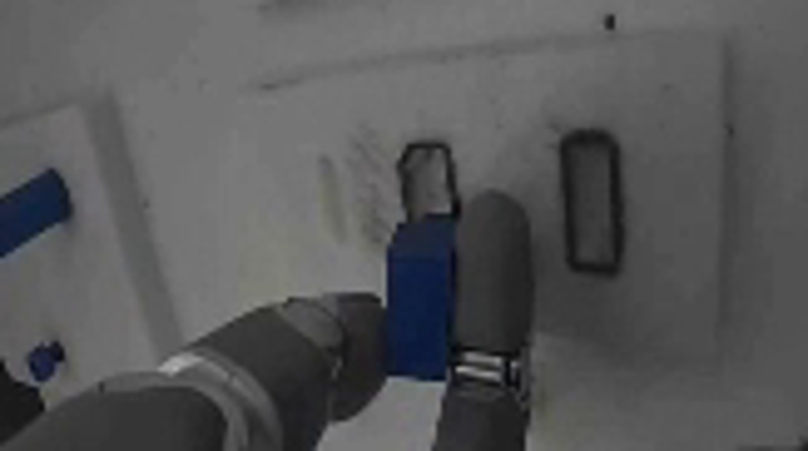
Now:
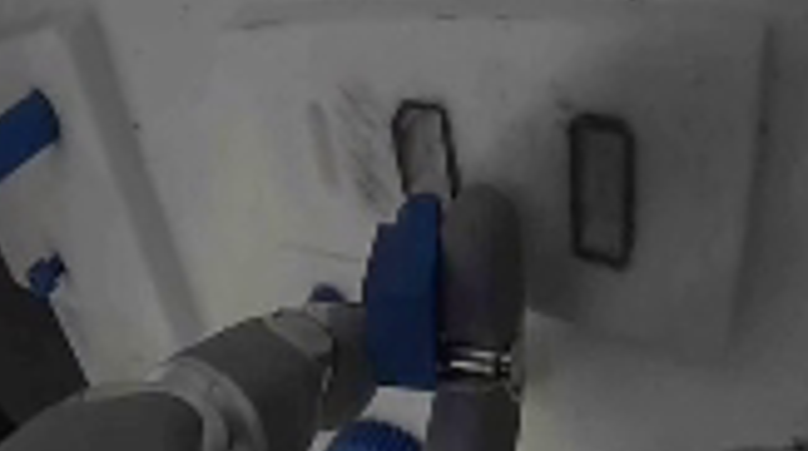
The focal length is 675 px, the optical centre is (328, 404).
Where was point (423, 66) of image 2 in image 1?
[427, 108]
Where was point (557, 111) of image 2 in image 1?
[549, 134]
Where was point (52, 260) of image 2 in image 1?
[50, 346]
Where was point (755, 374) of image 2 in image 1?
[740, 369]
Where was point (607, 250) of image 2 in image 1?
[598, 261]
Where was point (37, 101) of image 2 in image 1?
[49, 180]
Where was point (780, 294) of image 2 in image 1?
[756, 286]
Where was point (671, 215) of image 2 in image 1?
[654, 217]
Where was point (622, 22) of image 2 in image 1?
[602, 50]
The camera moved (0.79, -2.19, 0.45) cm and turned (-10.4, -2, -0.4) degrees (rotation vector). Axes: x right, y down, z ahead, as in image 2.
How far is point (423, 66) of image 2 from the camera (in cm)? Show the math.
In image 1: (427, 108)
Lens distortion: too large to triangulate
Estimated depth ≈ 11.5 cm
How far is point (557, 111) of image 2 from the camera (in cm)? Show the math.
In image 1: (549, 134)
Lens distortion: too large to triangulate
Estimated depth ≈ 10.3 cm
